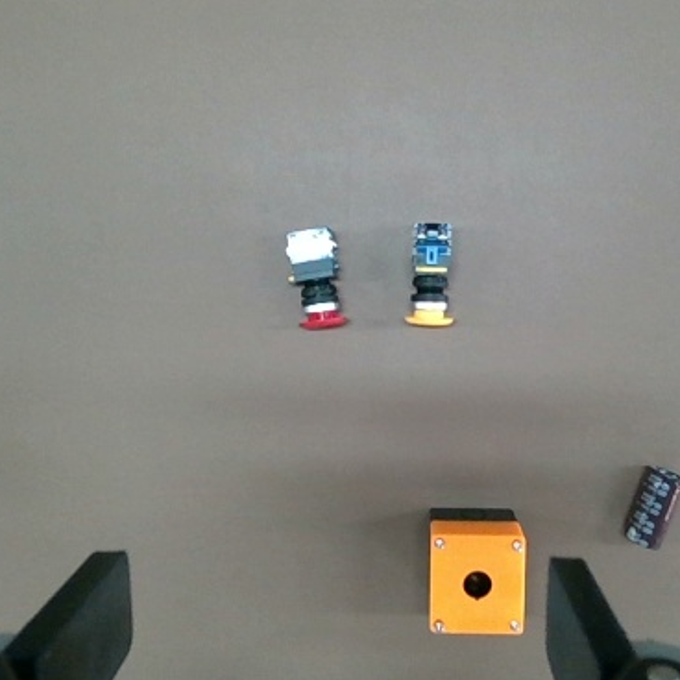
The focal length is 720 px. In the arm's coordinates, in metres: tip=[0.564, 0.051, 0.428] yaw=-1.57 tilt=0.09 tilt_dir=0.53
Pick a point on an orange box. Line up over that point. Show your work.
Orange box: pixel (475, 544)
Spot straight below the gripper: (398, 365)
Offset right in the picture ≈ 0.058 m
Offset up in the picture ≈ -0.131 m
Picture right, in the arm's axes = (cos(yaw), sin(yaw)) = (cos(-1.57), sin(-1.57)) = (0.001, -1.000)
Picture up, in the arm's axes = (-sin(yaw), cos(yaw)) = (1.000, 0.001)
Move = offset right * picture right + offset up * picture up = 0.058 * (0.001, -1.000) + (-0.131) * (1.000, 0.001) = (-0.131, -0.058) m
Goal = tip + move = (0.564, 0.051) + (-0.131, -0.058) = (0.433, -0.007) m
Length of the move = sqrt((-0.131)^2 + (-0.058)^2) = 0.143 m
Lined up already (within 0.02 m)? 0.143 >= 0.02, so no
